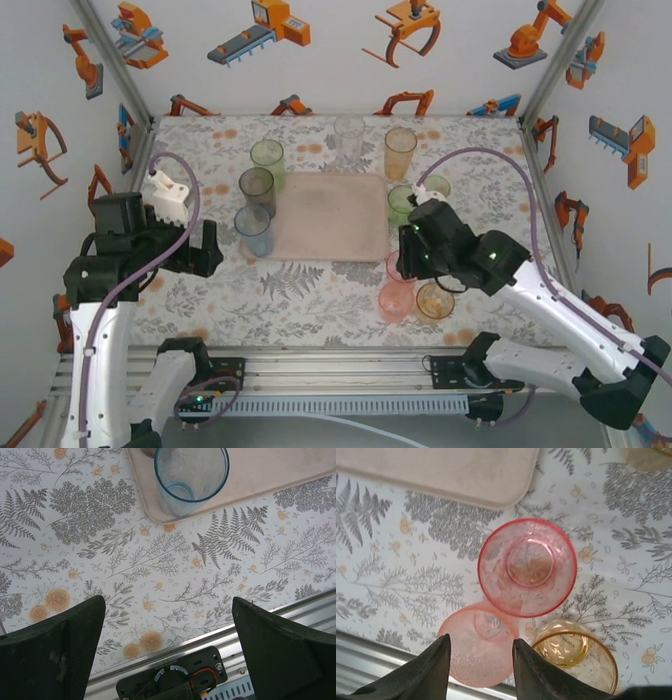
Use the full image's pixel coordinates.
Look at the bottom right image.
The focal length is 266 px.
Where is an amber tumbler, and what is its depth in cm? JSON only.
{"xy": [574, 655], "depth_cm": 32.1}
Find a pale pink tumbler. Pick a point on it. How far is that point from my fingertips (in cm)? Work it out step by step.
Where the fingertips would meet: pixel (481, 643), depth ≈ 14.9 cm
Pale pink tumbler: pixel (469, 644), depth ≈ 24.1 cm
Ahead = object depth − fingertip depth = 24.1 − 14.9 = 9.2 cm
Right of the fingertips ≈ -1.1 cm
Down from the fingertips ≈ 1.3 cm
Straight-line distance = √(ahead² + right² + down²) = √(9.2² + (-1.1)² + 1.3²) = 9.4 cm
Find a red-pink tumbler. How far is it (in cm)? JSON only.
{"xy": [527, 569], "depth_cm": 31.0}
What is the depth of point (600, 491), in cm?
27.7
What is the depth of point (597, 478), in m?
0.28
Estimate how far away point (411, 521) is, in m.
0.33
